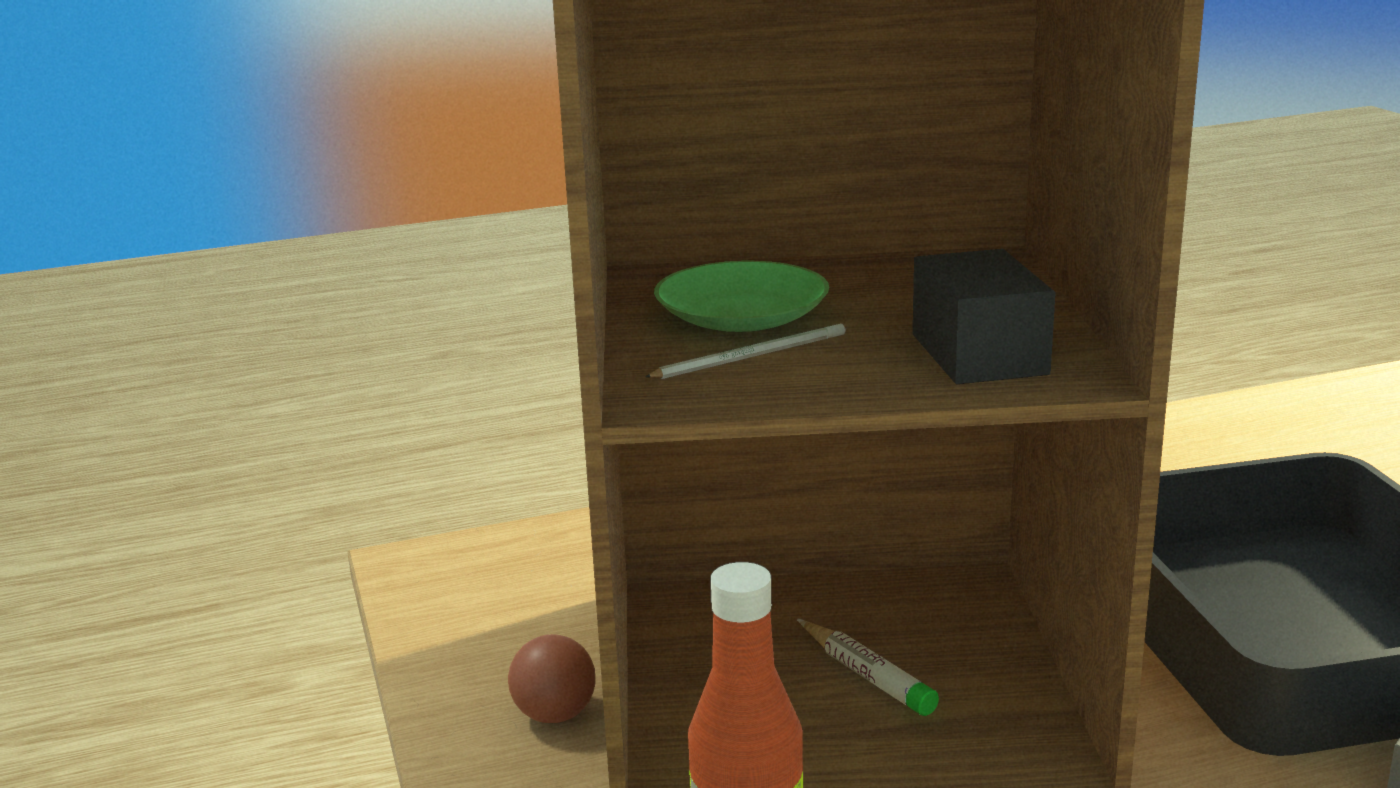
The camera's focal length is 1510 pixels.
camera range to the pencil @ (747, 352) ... 91 cm
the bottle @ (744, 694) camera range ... 76 cm
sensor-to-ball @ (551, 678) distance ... 101 cm
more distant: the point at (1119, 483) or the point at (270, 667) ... The point at (270, 667)
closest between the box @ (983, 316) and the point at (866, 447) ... The box @ (983, 316)
